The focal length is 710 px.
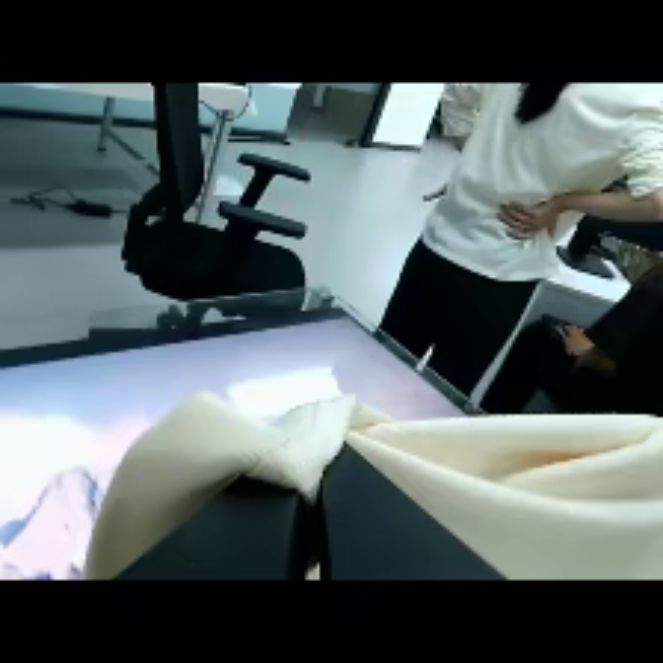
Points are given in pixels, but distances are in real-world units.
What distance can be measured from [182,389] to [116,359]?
0.373ft

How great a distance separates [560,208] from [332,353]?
26.14 inches

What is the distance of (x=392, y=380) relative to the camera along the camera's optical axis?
133.6cm

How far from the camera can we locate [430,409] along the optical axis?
50.80 inches

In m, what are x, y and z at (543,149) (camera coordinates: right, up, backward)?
(0.509, 0.421, -1.545)

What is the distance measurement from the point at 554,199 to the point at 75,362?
1104 mm

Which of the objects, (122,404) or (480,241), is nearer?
(122,404)

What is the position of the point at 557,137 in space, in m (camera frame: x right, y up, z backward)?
(0.531, 0.439, -1.516)

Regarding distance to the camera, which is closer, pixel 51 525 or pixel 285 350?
pixel 51 525

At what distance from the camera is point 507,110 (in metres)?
1.584

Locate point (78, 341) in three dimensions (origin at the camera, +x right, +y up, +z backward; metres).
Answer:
(-0.364, 0.002, -1.123)

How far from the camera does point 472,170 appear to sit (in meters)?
1.670

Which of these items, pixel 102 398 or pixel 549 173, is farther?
pixel 549 173

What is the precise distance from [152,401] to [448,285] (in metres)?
0.931

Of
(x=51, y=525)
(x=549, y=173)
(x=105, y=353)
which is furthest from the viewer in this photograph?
(x=549, y=173)

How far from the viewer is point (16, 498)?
829 millimetres

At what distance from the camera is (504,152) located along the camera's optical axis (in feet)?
5.265

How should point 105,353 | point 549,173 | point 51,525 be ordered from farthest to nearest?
point 549,173, point 105,353, point 51,525

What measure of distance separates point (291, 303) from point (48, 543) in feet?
2.563

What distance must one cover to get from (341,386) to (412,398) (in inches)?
5.59

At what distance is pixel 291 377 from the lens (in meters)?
1.240

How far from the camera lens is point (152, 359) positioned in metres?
1.150

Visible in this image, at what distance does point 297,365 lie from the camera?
1.276 metres
